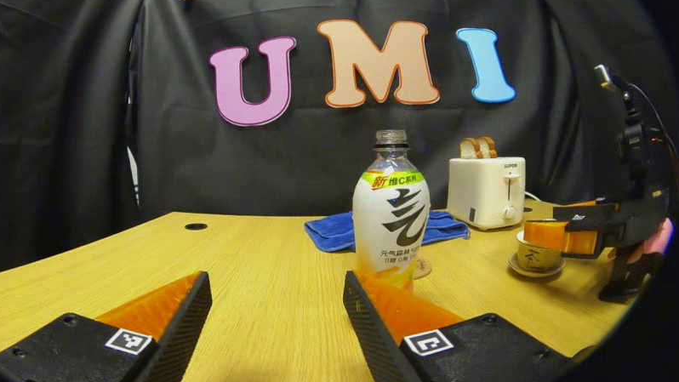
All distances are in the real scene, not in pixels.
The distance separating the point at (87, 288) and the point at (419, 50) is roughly 970 mm.
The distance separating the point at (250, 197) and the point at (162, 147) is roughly 312 mm.
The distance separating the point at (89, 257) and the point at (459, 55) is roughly 1097 mm.
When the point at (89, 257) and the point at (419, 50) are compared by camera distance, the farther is the point at (419, 50).
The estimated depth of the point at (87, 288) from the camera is 211 mm.
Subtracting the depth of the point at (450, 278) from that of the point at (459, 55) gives 387 mm.
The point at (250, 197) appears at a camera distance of 769 mm.
